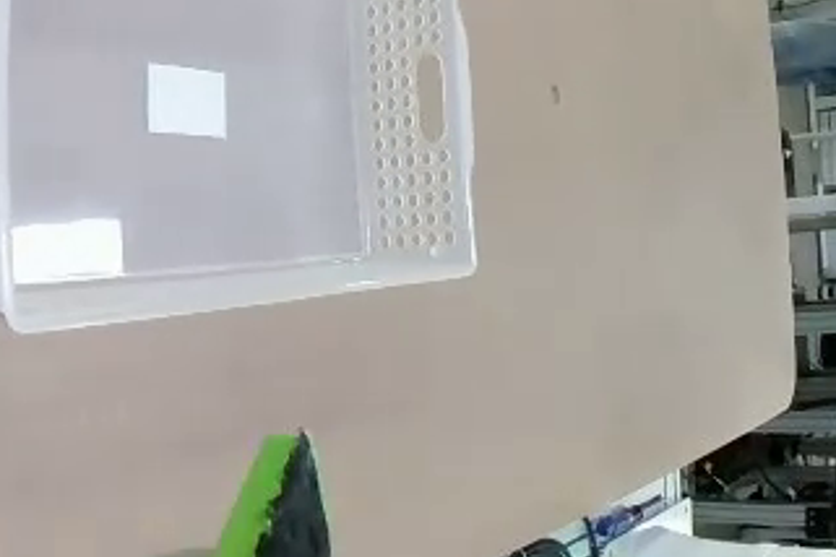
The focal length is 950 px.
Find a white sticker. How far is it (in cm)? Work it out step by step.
Location: (186, 97)
Endpoints: (187, 68), (187, 134)
Size in pixels = 134 - 68 = 66 px
Physical size ≈ 3.4 cm
Distance from the camera = focal length * physical size / size in pixels = 950 * 3.4 / 66 = 48.9 cm
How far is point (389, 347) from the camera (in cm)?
57.1
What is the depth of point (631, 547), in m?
1.057
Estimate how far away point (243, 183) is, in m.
0.493
